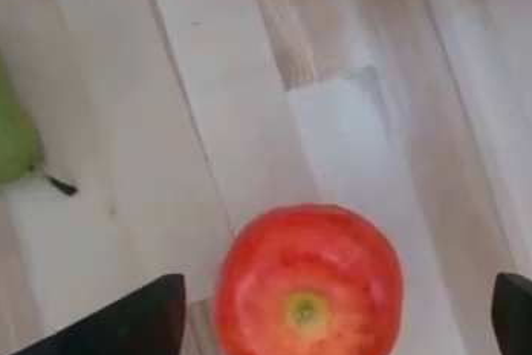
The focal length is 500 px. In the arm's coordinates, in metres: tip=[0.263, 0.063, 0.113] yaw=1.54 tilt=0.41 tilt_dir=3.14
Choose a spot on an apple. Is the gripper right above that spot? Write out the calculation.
Apple: at (308, 299)
Spot straight below the gripper: (328, 275)
Gap right in the image ≈ -0.008 m
Gap up in the image ≈ -0.008 m
Image right, in the arm's axes = (cos(yaw), sin(yaw)) = (cos(1.54), sin(1.54)) = (0.031, 1.000)
Image up, in the arm's axes = (-sin(yaw), cos(yaw)) = (-1.000, 0.031)
Move = gap right × image right + gap up × image up = -0.008 × (0.031, 1.000) + (-0.008) × (-1.000, 0.031) = (0.008, -0.008) m
Target = tip + move = (0.263, 0.063) + (0.008, -0.008) = (0.271, 0.055) m
Length of the move = √(0.008² + (-0.008)²) = 0.011 m
Lined up (within 0.02 m)? 0.011 < 0.02, so yes
